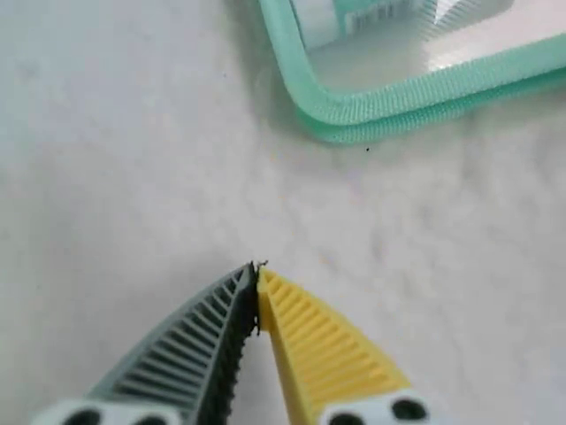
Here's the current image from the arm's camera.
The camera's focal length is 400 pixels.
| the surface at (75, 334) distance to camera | 19.1 centimeters |
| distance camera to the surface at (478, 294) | 17.0 centimeters |
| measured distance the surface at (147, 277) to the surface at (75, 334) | 4.3 centimeters |
